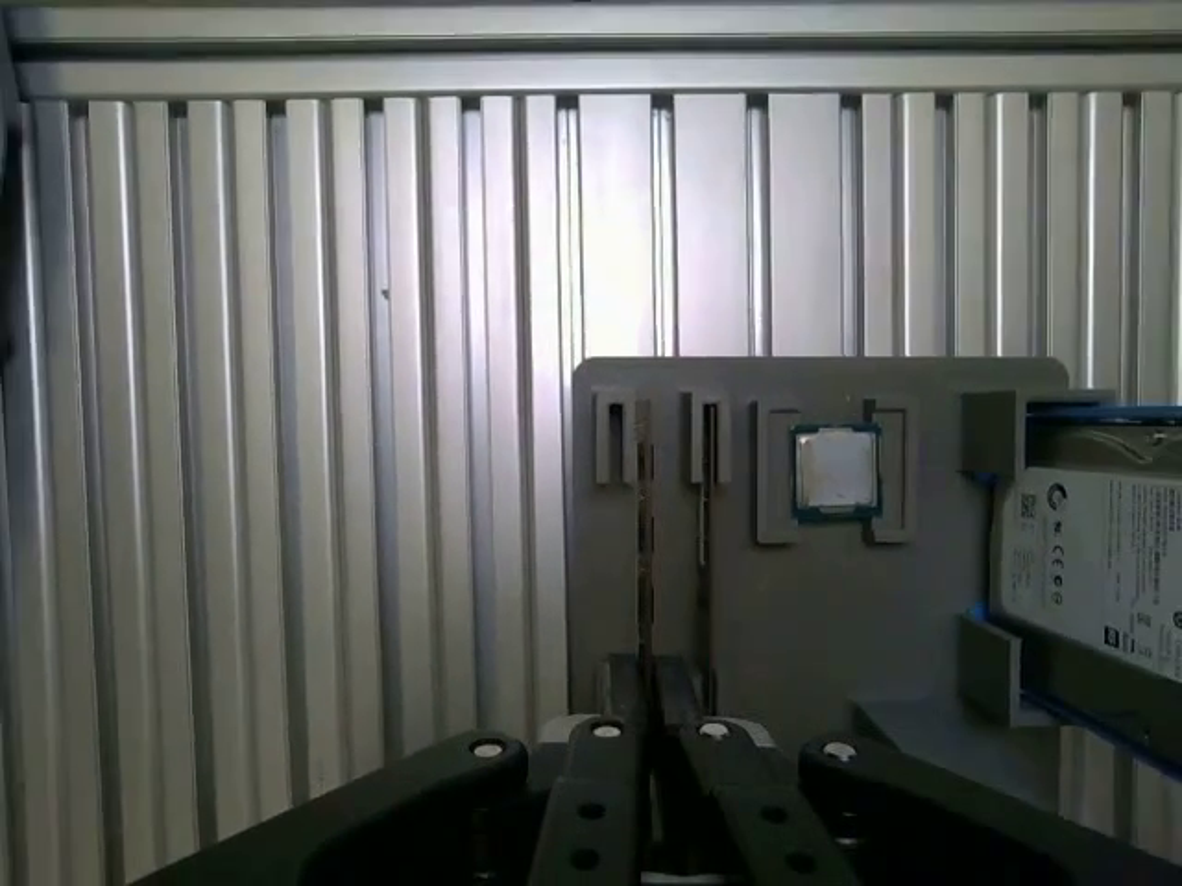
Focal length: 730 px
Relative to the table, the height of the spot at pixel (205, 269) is 0 millimeters.
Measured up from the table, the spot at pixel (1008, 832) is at 224 millimeters.
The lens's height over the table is 303 millimeters.
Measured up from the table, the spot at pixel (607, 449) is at 29 millimeters.
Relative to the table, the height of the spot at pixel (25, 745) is 0 millimeters.
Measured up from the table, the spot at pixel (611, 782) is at 210 millimeters.
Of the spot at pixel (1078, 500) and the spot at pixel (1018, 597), the spot at pixel (1078, 500) is higher.
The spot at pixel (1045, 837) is 224 millimeters above the table.
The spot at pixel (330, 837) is 221 millimeters above the table.
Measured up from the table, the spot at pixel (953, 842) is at 219 millimeters.
